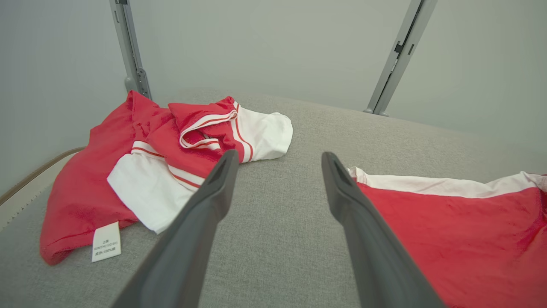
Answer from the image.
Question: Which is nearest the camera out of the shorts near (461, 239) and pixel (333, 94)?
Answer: The shorts near (461, 239).

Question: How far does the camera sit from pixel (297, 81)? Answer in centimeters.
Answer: 82.6cm.

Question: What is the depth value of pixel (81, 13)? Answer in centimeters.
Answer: 53.8cm.

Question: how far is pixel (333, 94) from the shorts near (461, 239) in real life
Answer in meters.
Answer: 0.683m.

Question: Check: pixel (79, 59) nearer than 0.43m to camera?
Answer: No.

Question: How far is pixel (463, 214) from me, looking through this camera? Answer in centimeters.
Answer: 26.3cm.

